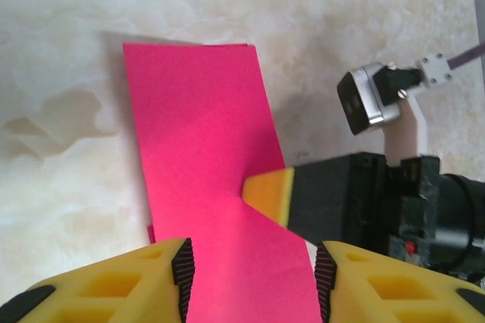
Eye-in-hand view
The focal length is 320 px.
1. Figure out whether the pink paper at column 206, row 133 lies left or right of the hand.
I'm going with left.
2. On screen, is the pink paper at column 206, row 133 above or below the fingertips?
In the photo, the pink paper at column 206, row 133 is above the fingertips.
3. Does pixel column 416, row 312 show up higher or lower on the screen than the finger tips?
In the photo, pixel column 416, row 312 appears lower than the finger tips.
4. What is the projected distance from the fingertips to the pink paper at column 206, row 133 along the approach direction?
0.105 metres more.
